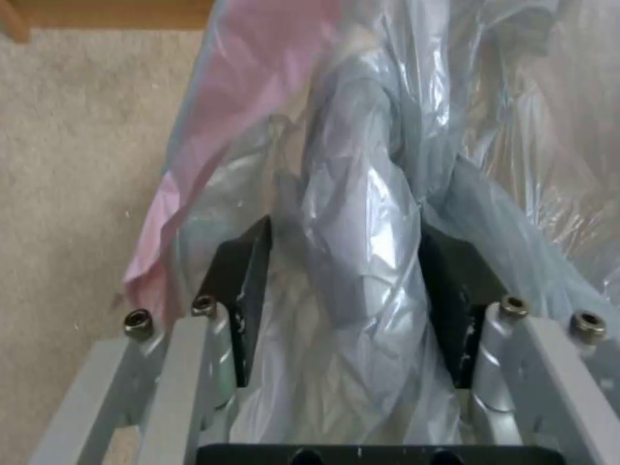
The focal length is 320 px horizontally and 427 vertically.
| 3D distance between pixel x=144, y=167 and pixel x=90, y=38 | 14 cm |
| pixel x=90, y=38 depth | 36 cm |
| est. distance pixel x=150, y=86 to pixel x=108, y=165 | 8 cm |
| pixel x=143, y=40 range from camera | 37 cm |
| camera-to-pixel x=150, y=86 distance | 36 cm |
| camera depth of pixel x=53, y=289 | 30 cm |
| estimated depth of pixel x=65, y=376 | 28 cm |
